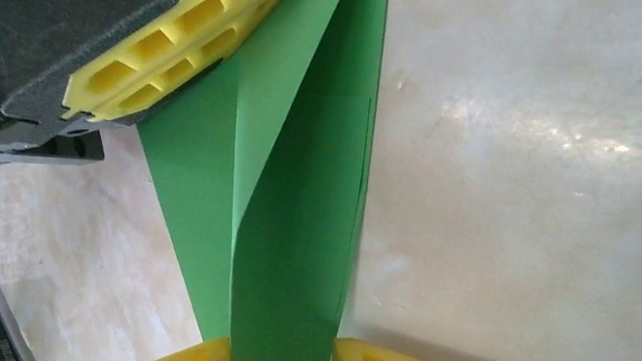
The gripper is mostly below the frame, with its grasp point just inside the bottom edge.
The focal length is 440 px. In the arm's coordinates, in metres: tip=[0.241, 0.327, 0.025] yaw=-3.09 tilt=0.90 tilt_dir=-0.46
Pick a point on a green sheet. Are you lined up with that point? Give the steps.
Green sheet: at (258, 151)
Where the gripper would land if it went straight down: (310, 350)
Gap right in the picture ≈ -0.013 m
Gap up in the picture ≈ 0.045 m
Picture right, in the arm's axes = (cos(yaw), sin(yaw)) = (cos(-3.09), sin(-3.09)) = (-0.999, -0.052)
Picture up, in the arm's axes = (-sin(yaw), cos(yaw)) = (0.052, -0.999)
Move = gap right * picture right + gap up * picture up = -0.013 * (-0.999, -0.052) + 0.045 * (0.052, -0.999) = (0.015, -0.044) m
Goal = tip + move = (0.241, 0.327) + (0.015, -0.044) = (0.256, 0.283) m
Length of the move = sqrt(0.015^2 + (-0.044)^2) = 0.046 m
Lined up (within 0.02 m)? 0.046 >= 0.02, so no
